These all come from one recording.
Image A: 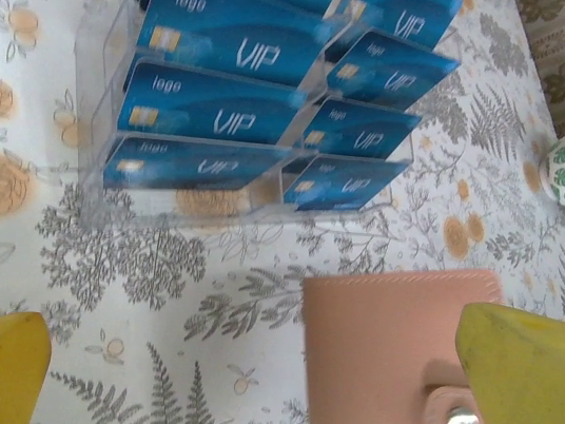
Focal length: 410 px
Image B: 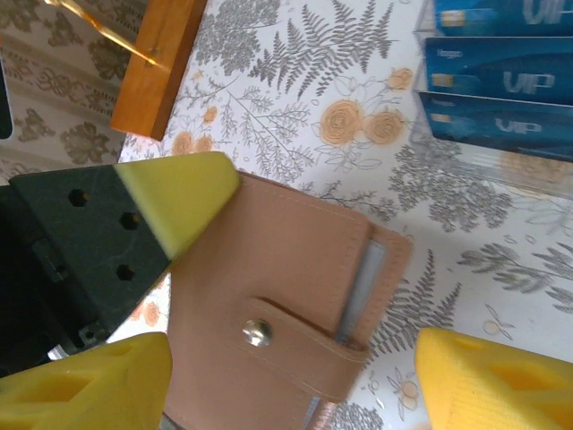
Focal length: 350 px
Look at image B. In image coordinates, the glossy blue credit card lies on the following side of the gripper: right.
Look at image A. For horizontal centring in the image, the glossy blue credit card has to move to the right.
